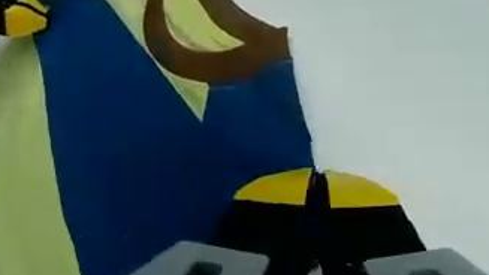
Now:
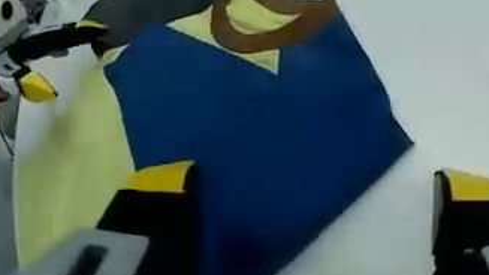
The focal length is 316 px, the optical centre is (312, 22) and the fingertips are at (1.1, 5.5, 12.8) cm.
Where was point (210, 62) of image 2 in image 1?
[136, 68]
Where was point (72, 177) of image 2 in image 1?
[3, 142]
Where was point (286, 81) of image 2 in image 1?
[210, 130]
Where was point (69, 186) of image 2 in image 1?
[0, 152]
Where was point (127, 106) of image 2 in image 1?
[51, 92]
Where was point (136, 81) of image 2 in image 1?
[64, 64]
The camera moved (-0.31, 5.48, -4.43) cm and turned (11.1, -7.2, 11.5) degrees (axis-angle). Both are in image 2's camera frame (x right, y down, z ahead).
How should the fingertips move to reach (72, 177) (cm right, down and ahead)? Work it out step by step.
In image 1: (3, 142)
Lens distortion: too large to triangulate
Depth by eye ≈ 20.3 cm
Right of the camera ≈ -22.3 cm
Down from the camera ≈ 14.3 cm
From the fingertips = (right, down, depth) − fingertips = (-22.3, 14.3, 20.3) − (1.1, 5.5, 12.8) = (-23.4, 8.8, 7.5) cm
If I closed now, would that point be between the fingertips? no
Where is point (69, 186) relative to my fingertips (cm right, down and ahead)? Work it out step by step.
In image 1: (0, 152)
Lens distortion: too large to triangulate
Depth by eye ≈ 19.6 cm
Right of the camera ≈ -22.3 cm
Down from the camera ≈ 15.0 cm
From the fingertips = (right, down, depth) − fingertips = (-22.3, 15.0, 19.6) − (1.1, 5.5, 12.8) = (-23.4, 9.5, 6.8) cm
If I closed now, would that point be between the fingertips? no
